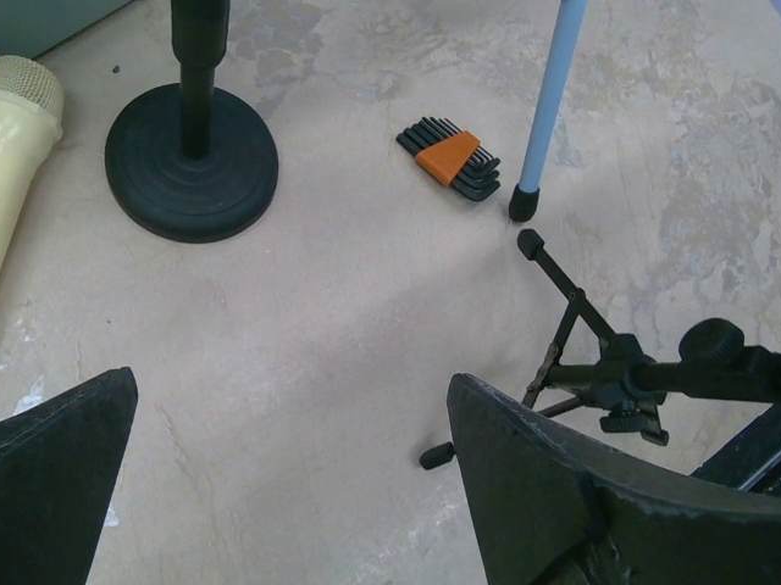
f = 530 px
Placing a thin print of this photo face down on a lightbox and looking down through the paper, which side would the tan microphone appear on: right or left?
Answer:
right
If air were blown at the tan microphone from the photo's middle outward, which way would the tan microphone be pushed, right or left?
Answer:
left
